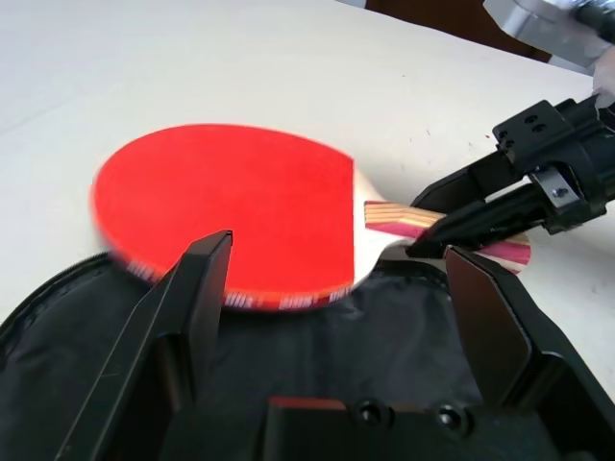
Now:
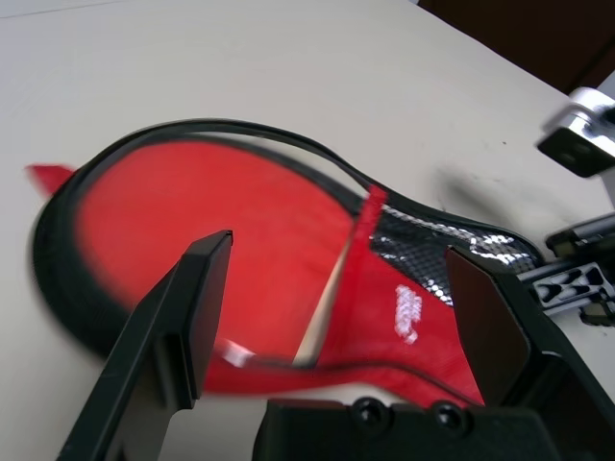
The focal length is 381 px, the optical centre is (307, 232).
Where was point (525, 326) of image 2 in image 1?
on the gripper
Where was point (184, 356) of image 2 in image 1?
on the gripper
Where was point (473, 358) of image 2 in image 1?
on the gripper
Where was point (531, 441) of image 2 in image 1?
on the gripper
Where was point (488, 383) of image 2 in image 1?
on the gripper
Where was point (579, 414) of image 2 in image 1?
on the gripper
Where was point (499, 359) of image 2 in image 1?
on the gripper
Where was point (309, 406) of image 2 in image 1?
on the gripper
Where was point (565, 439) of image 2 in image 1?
on the gripper
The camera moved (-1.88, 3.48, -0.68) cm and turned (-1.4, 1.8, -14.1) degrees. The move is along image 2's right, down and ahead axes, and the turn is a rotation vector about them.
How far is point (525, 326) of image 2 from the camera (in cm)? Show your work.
In image 1: it moves with the camera, so can't triangulate
Depth by eye ≈ 8.4 cm
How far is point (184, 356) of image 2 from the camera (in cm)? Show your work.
In image 1: it moves with the camera, so can't triangulate
Depth by eye ≈ 8.0 cm
